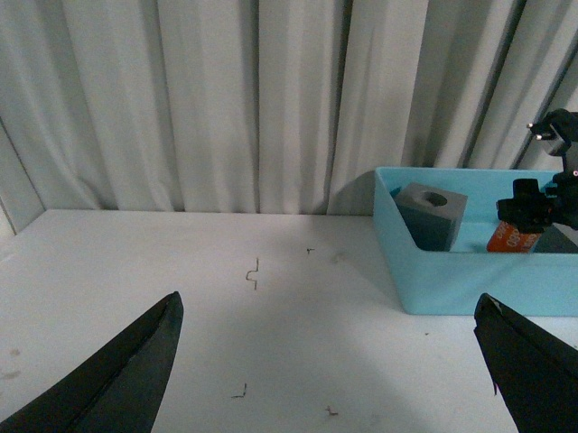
Is the box at (444,283) to your left, gripper-wise?
Answer: nope
I'd like the distance from the camera to the box at (444,283).
Answer: about 16.3 in
